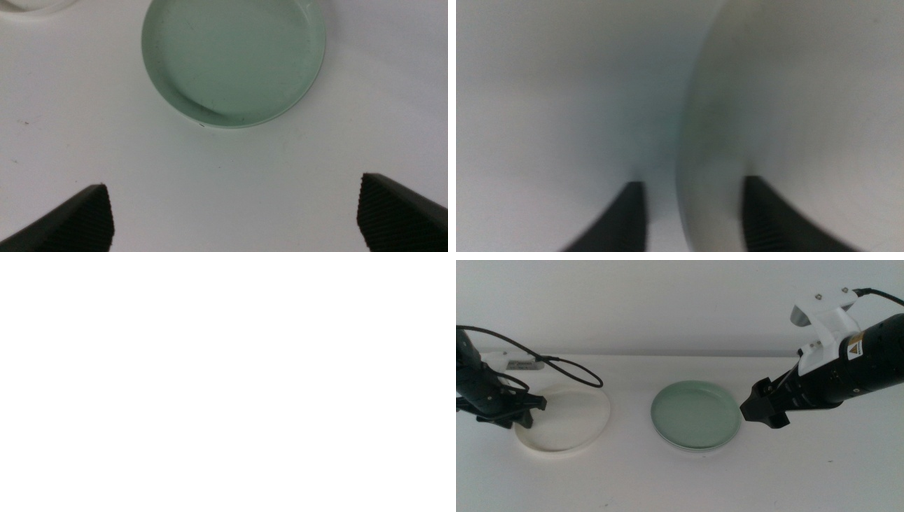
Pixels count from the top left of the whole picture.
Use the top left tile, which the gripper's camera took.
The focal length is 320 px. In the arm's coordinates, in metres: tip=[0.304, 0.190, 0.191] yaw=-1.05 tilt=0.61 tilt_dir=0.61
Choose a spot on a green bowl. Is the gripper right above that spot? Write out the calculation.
Green bowl: at (234, 59)
Spot straight below the gripper: (242, 212)
Gap right in the picture: about -0.006 m
Gap up in the picture: about 0.152 m
Picture right, in the arm's axes = (cos(yaw), sin(yaw)) = (cos(-1.05), sin(-1.05)) = (0.498, -0.867)
Picture up, in the arm's axes = (-sin(yaw), cos(yaw)) = (0.867, 0.498)
Move = gap right * picture right + gap up * picture up = -0.006 * (0.498, -0.867) + 0.152 * (0.867, 0.498) = (0.129, 0.081) m
Target = tip + move = (0.304, 0.190) + (0.129, 0.081) = (0.433, 0.271) m
Length of the move = sqrt(0.129^2 + 0.081^2) = 0.152 m
Lined up (within 0.02 m)? 0.152 >= 0.02, so no
